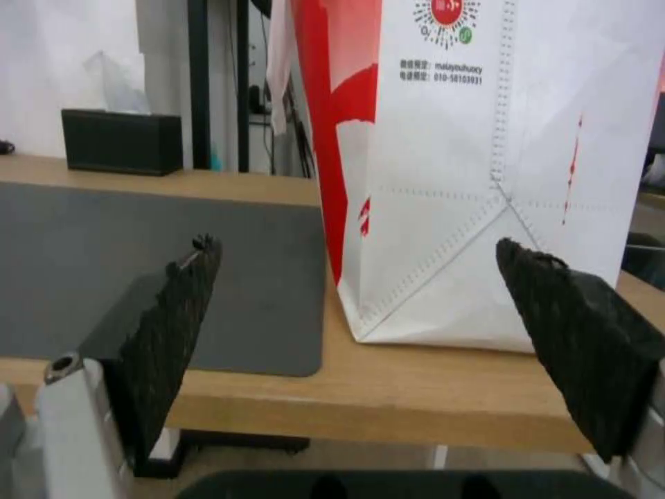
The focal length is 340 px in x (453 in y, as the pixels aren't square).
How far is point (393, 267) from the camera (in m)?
0.260
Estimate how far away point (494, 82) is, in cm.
23.5
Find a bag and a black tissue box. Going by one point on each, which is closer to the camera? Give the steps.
Bag: at (476, 122), depth ≈ 23.9 cm
Black tissue box: at (118, 143), depth ≈ 73.4 cm
Comparison: 23.9 < 73.4
Closer to the camera: bag
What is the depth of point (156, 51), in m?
0.865
